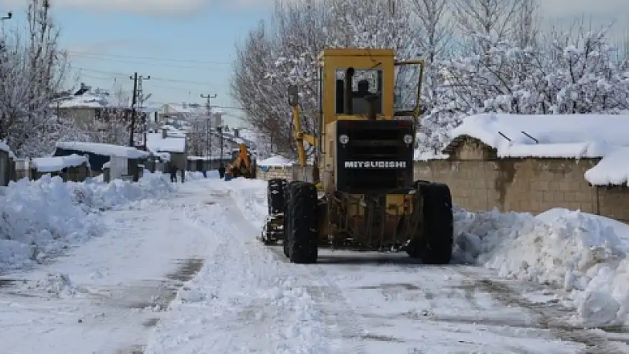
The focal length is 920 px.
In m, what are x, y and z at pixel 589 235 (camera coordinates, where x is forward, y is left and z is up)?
(12.06, -3.61, -0.76)

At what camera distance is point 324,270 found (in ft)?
41.8

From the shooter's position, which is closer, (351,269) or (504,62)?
(351,269)

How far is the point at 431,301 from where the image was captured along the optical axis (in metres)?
9.94

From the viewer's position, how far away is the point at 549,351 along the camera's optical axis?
7.41 m

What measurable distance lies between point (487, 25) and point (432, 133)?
6677 mm

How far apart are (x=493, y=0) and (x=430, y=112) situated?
692cm

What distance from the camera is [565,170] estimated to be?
17984 mm

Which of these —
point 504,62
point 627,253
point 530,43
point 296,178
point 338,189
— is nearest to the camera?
point 627,253

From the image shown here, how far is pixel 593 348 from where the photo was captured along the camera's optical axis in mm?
7525

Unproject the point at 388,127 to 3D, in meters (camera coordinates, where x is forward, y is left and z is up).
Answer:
(13.68, -1.11, 0.73)

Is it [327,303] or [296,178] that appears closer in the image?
[327,303]

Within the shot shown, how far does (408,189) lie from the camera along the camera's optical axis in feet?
44.3

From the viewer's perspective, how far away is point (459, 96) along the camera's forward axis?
92.9 ft

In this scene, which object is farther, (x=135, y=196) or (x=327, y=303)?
(x=135, y=196)

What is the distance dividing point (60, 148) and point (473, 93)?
30354mm

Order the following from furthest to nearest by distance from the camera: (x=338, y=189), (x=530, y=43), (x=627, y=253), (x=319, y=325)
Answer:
(x=530, y=43) → (x=338, y=189) → (x=627, y=253) → (x=319, y=325)

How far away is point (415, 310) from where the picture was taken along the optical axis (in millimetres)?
9404

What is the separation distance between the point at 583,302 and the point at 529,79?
729 inches

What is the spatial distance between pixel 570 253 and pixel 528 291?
1326 mm

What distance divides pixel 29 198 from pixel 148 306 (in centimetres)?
1010

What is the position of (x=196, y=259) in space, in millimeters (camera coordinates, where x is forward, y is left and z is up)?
(14025, 1802, -1262)

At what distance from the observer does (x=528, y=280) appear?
11.7 m
